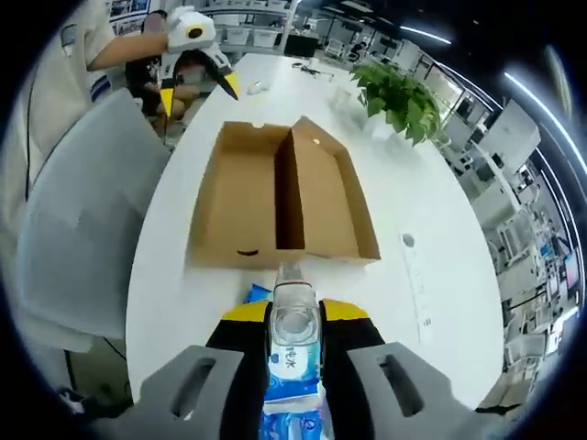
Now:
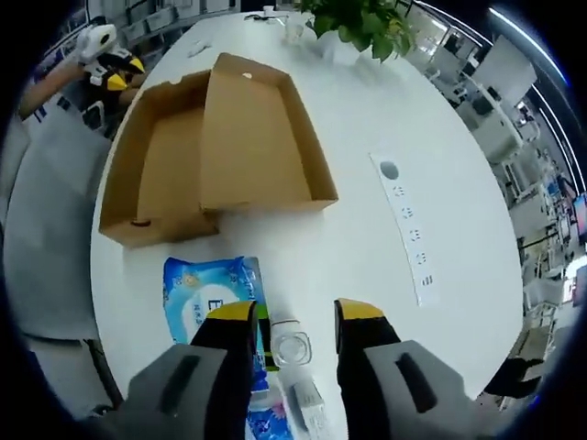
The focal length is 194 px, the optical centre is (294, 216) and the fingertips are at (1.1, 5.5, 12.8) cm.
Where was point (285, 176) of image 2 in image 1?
[345, 235]
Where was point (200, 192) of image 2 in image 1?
[304, 241]
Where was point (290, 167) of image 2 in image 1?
[345, 227]
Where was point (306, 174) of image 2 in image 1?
[356, 234]
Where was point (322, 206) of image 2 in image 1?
[367, 262]
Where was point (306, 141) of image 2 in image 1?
[359, 209]
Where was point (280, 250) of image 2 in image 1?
[329, 290]
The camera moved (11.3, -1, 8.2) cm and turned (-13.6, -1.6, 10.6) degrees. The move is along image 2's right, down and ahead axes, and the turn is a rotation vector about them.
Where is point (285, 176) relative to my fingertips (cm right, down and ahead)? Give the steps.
Match in image 1: (345, 235)
Lens distortion: small
Without the rotation = (345, 235) rotated by (13.6, 1.6, -10.6) degrees = (350, 178)
Parallax in x = 350 − 285 = 65 px
Pixels from centre = 350 − 294 = 56 px
Depth = (focal length × move right − pixels from centre × move ahead) ÷ parallax = (194 × 11.3 − 56 × 8.2) ÷ 65 = (2192.2 − 459.2) ÷ 65 = 1733 ÷ 65 = 26.7 cm
Right of the camera = (x − centre x) × depth ÷ focal length = (285 − 294) × 26.7 ÷ 194 = -1.2 cm
Down from the camera = (y − centre y) × depth ÷ focal length = (176 − 216) × 26.7 ÷ 194 = -5.5 cm
Offset = (right, down, depth) − fingertips = (-1.2, -5.5, 26.7) − (1.1, 5.5, 12.8) = (-2.3, -11.0, 13.9) cm
Between the fingers? no
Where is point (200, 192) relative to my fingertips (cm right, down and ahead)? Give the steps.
Match in image 1: (304, 241)
Lens distortion: too large to triangulate
Depth by eye ≈ 17.8 cm
Right of the camera ≈ -9.5 cm
Down from the camera ≈ -2.5 cm
Offset = (right, down, depth) − fingertips = (-9.5, -2.5, 17.8) − (1.1, 5.5, 12.8) = (-10.6, -8.0, 5.0) cm
Between the fingers? no
